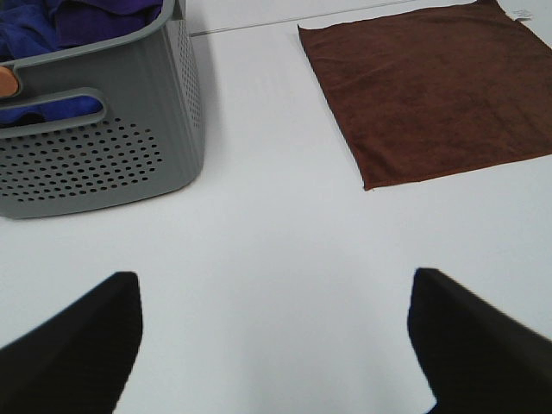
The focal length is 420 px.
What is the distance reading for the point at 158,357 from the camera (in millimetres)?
359

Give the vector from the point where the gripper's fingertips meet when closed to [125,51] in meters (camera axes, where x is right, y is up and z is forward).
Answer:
(-0.113, 0.136, 0.205)

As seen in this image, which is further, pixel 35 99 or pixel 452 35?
pixel 452 35

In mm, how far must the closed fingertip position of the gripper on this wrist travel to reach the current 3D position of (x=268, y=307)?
272

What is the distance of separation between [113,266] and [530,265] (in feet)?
1.29

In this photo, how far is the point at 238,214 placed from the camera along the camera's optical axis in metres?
0.45

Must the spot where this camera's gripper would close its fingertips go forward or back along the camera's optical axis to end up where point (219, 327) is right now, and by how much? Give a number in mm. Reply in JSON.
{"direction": "forward", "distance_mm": 252}

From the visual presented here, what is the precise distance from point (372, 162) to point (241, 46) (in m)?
0.30

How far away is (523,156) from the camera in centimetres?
47.9

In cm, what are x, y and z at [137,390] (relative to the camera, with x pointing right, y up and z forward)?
(-10.9, -16.1, 34.3)

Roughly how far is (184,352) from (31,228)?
0.22 metres

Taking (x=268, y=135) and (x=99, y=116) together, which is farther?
(x=268, y=135)

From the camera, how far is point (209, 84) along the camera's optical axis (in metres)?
0.60

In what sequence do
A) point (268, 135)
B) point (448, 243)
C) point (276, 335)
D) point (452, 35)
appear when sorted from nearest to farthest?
point (276, 335)
point (448, 243)
point (268, 135)
point (452, 35)

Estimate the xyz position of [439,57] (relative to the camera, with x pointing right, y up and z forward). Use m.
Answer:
(0.234, 0.185, 0.608)

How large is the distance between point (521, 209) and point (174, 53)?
1.209ft

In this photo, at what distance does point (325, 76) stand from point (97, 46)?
348mm

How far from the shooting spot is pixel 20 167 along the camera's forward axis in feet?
1.29

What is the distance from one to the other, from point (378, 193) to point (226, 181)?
168 mm

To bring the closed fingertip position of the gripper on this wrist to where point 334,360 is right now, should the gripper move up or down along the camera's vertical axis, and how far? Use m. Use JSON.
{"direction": "down", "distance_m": 0.109}

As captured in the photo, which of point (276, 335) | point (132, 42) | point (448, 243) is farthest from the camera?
point (448, 243)

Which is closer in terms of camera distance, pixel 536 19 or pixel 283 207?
pixel 283 207

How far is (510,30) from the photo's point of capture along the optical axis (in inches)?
25.18

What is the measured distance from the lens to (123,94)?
0.36 m

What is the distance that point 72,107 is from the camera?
0.37 metres

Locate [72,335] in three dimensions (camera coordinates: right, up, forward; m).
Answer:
(-0.039, -0.029, 0.083)

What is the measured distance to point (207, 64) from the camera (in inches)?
24.86
